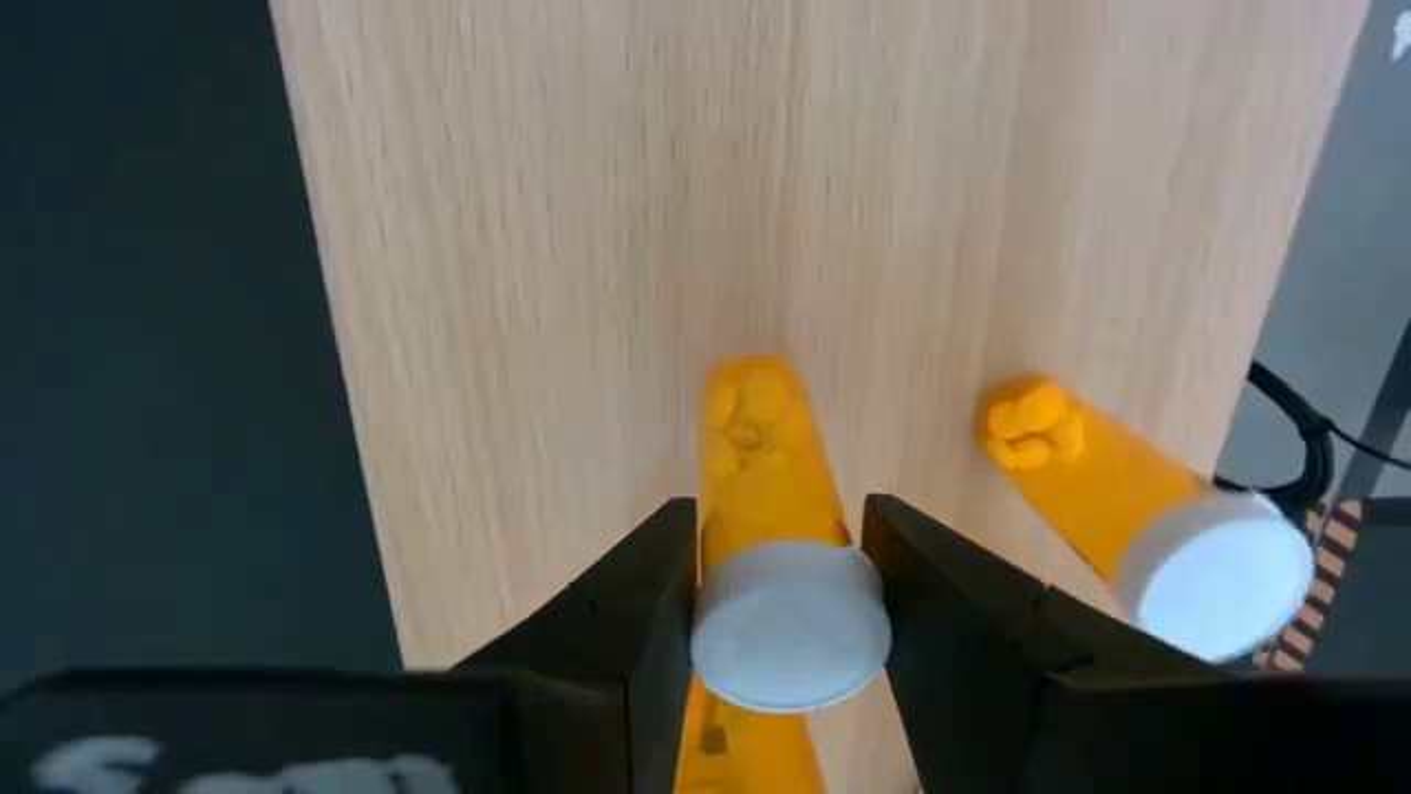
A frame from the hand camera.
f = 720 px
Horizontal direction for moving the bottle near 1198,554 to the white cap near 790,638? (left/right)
left
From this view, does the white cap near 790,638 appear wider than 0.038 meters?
no
